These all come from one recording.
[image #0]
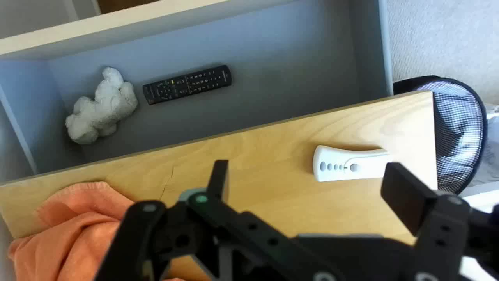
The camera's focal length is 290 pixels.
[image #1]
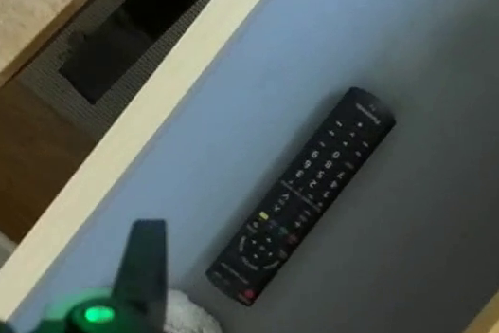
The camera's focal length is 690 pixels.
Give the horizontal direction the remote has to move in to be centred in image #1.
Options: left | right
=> left
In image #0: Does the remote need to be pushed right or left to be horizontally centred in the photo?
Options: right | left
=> right
